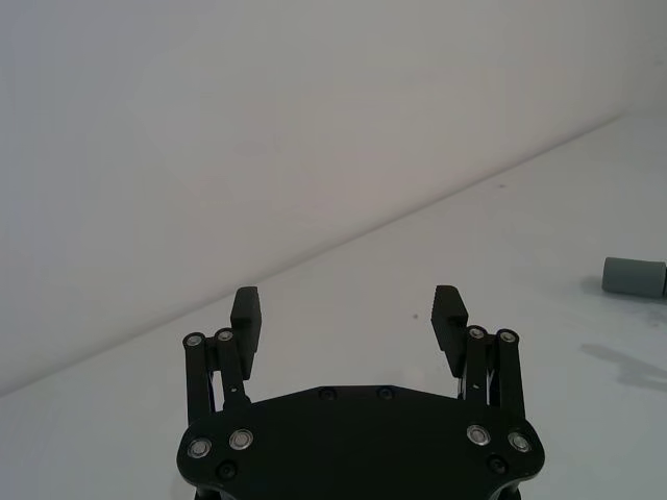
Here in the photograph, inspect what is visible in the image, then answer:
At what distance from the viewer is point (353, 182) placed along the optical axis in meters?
0.496

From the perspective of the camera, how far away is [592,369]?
28.7 cm

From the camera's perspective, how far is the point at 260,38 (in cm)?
37.6

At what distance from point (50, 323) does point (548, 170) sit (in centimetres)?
63.5

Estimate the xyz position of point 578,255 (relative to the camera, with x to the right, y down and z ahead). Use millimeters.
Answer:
(241, 4, 397)

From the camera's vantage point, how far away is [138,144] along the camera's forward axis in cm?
36.7

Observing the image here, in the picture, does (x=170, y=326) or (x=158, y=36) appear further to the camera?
(x=170, y=326)

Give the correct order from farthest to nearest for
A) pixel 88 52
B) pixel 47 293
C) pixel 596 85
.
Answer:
pixel 596 85 > pixel 47 293 > pixel 88 52

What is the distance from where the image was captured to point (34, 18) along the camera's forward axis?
1.004 ft

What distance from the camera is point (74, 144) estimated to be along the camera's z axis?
347 mm

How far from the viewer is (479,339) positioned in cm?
14.7

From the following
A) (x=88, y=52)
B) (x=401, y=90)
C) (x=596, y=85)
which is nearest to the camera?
(x=88, y=52)

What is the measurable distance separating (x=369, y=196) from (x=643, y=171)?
34.1 cm

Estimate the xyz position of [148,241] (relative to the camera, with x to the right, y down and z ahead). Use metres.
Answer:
(-0.185, -0.011, 0.410)

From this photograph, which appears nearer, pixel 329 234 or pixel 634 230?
pixel 634 230

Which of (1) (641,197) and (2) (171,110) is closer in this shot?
(2) (171,110)

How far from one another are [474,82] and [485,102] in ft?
0.114

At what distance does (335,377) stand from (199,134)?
25.3 cm

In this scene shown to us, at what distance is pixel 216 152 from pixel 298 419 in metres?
0.339

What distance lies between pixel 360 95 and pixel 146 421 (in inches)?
15.16

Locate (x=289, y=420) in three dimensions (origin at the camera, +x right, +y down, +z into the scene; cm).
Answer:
(-1.1, 4.4, 10.7)

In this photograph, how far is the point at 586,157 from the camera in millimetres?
571

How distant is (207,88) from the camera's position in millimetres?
370
